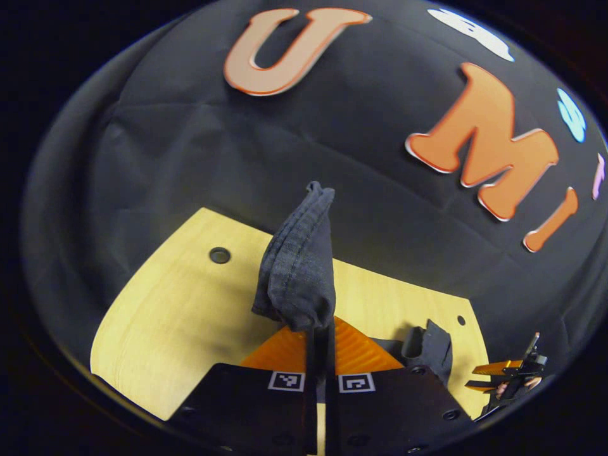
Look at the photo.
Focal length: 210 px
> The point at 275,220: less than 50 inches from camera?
Yes
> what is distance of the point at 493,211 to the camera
~14.7 inches
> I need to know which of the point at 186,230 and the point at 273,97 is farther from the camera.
The point at 186,230
